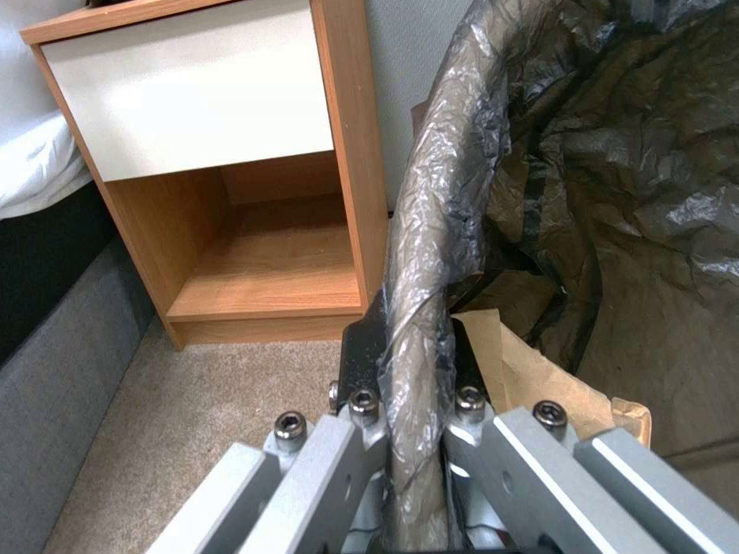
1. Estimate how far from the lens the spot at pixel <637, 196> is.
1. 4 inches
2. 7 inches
2. 7 inches
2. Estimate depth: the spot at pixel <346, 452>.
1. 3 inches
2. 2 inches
1. 3 inches
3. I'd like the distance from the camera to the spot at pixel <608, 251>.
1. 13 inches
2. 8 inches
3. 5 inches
2. 8 inches
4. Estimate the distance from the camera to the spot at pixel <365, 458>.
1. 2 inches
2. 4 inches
2. 4 inches
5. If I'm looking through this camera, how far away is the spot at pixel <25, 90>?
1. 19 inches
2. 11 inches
1. 19 inches
